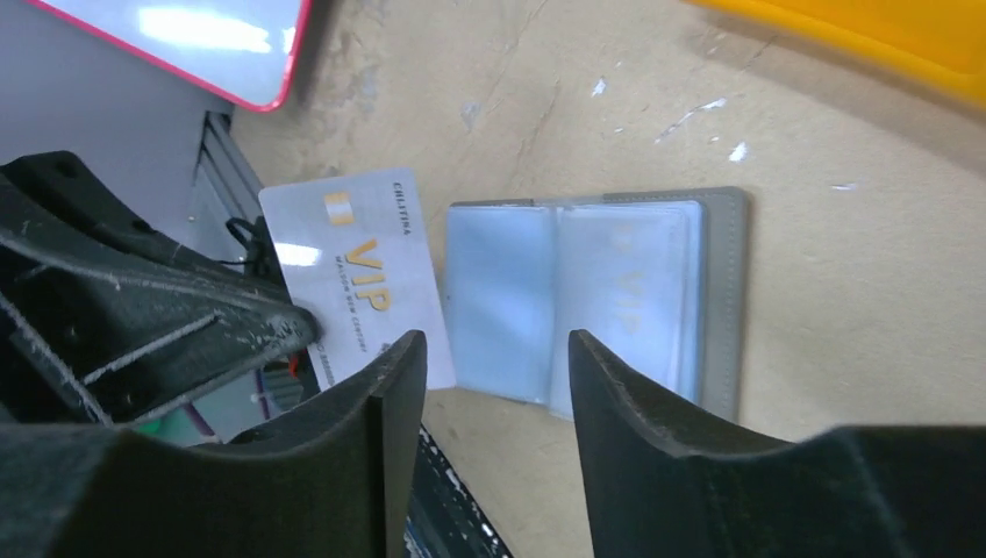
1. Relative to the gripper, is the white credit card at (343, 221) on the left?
yes
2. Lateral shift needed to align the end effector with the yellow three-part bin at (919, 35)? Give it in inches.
right by 4.1in
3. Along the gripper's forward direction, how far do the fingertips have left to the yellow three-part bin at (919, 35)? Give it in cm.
4.3cm
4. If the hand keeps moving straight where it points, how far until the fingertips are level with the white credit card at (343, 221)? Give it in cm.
4.0cm
